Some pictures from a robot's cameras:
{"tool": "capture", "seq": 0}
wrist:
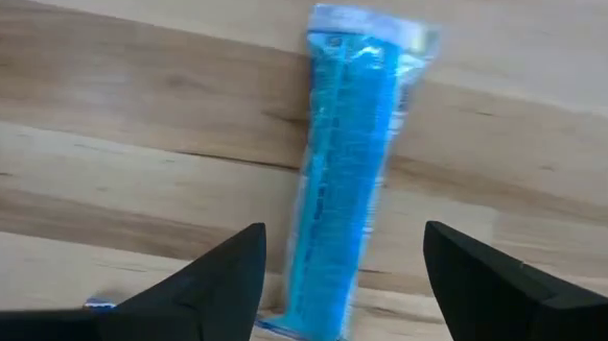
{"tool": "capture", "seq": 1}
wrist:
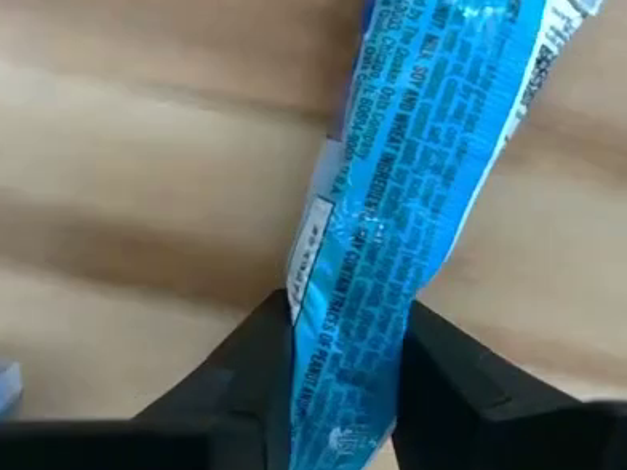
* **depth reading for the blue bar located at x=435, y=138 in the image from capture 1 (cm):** 8
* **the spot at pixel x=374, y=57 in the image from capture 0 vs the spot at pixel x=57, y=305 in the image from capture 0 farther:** spot at pixel x=57, y=305 in the image from capture 0
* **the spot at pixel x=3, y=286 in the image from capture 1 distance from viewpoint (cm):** 12
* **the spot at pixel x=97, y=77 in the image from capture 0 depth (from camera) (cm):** 13
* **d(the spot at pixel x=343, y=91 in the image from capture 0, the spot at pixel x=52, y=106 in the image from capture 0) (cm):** 11
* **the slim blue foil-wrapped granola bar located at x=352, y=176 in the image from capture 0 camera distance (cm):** 12
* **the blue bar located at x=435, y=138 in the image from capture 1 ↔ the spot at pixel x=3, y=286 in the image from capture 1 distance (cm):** 11
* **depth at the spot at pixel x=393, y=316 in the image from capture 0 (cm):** 15
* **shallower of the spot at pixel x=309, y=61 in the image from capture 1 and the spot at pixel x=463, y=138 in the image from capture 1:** spot at pixel x=463, y=138 in the image from capture 1
